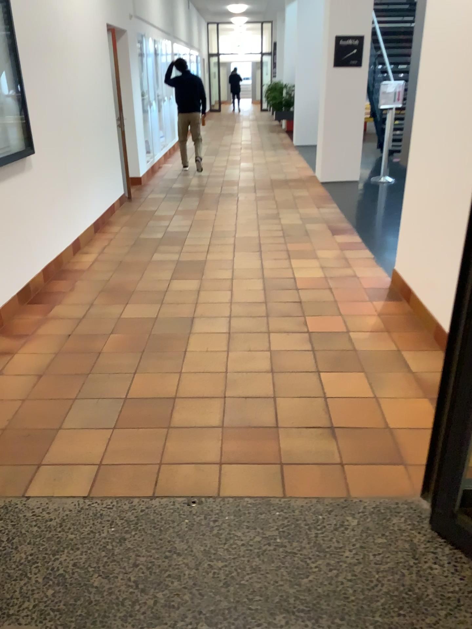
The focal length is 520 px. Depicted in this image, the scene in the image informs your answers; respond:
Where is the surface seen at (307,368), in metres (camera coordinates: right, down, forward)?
(0.40, 0.34, 2.87)

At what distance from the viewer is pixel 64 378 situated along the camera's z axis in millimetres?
2824

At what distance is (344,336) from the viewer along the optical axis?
323cm

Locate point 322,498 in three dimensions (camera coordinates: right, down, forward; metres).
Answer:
(0.33, 0.73, 1.99)

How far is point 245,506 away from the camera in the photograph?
1960mm

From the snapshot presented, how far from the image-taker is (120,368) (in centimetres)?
291

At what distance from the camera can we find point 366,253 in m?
4.77

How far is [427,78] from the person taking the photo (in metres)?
3.32

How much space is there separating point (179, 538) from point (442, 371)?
1.08 meters

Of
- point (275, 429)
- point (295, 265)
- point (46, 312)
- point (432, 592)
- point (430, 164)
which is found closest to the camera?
point (432, 592)

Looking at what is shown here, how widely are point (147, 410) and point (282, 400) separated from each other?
0.66m

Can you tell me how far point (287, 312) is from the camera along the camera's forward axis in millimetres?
3574

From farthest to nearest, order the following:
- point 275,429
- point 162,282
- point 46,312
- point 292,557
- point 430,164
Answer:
point 162,282 > point 46,312 > point 430,164 > point 275,429 > point 292,557

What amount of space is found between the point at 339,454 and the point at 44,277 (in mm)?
3007

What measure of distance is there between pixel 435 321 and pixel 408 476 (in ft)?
4.34

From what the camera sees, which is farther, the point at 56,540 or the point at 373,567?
the point at 56,540

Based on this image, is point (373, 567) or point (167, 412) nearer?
point (373, 567)

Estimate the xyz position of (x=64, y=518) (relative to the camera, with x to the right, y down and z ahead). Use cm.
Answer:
(-62, 77, 190)

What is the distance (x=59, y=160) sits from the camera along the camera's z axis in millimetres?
4477

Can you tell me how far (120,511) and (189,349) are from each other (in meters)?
1.28

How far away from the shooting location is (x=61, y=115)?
14.8 ft

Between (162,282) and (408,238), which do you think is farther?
(162,282)

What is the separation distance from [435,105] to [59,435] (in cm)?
283
